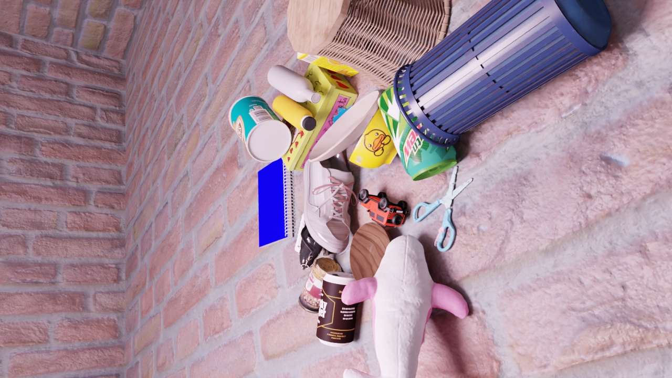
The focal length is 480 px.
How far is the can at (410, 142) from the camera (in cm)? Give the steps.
Edges: (380, 95), (453, 166)
Physical size across the view ~ 16.0 cm
Size in the image = sqrt((453 - 380)**2 + (166 - 95)**2) = 102 px
Depth = focal length * physical size / size in the image = 480 * 16.0 / 102 = 75.3 cm
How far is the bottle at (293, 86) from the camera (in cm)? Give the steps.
Edges: (268, 70), (319, 101)
Physical size across the view ~ 12.4 cm
Size in the image = sqrt((319 - 268)**2 + (101 - 70)**2) = 60 px
Depth = focal length * physical size / size in the image = 480 * 12.4 / 60 = 99.2 cm
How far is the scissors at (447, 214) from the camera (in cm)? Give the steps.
Edges: (458, 167), (412, 215)
Physical size across the view ~ 10.7 cm
Size in the image = sqrt((458 - 412)**2 + (215 - 167)**2) = 66 px
Depth = focal length * physical size / size in the image = 480 * 10.7 / 66 = 77.8 cm
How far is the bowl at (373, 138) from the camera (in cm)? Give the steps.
Edges: (380, 111), (349, 161)
Physical size across the view ~ 10.3 cm
Size in the image = sqrt((380 - 349)**2 + (161 - 111)**2) = 59 px
Depth = focal length * physical size / size in the image = 480 * 10.3 / 59 = 83.8 cm
